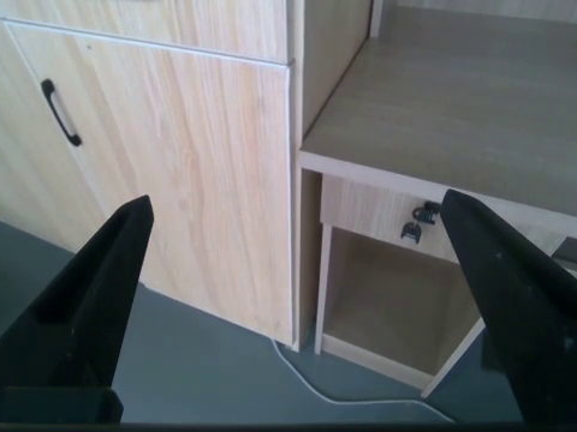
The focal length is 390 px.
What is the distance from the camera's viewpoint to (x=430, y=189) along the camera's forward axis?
0.469 m

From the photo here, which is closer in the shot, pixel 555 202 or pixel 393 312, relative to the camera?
pixel 555 202

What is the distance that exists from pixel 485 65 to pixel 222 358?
0.838 meters

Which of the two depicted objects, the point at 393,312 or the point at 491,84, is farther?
the point at 393,312

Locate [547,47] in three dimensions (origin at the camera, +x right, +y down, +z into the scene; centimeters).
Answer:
(39.6, -26.0, 64.6)

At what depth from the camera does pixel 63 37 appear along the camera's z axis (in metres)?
0.505

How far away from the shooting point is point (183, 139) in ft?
1.844

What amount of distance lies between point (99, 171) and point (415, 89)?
546mm

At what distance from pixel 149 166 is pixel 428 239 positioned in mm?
437

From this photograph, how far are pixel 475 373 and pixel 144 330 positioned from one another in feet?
2.770

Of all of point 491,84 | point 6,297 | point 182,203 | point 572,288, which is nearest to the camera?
point 572,288

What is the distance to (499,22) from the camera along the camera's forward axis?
701 mm

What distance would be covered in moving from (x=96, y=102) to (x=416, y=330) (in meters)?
0.808

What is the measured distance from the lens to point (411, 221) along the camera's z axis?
0.524 metres

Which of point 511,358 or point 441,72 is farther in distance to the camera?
point 441,72

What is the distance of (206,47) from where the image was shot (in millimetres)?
442

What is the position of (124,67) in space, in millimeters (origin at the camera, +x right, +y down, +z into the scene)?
(-214, -193, 504)

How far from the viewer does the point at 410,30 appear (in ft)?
2.257

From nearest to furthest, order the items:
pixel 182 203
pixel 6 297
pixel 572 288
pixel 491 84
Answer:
pixel 572 288 → pixel 491 84 → pixel 182 203 → pixel 6 297

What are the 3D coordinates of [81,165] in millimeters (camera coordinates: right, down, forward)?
(-385, -94, 710)

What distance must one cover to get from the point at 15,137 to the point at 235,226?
48.1cm

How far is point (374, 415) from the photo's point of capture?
36.26 inches

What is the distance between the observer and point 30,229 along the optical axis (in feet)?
3.537
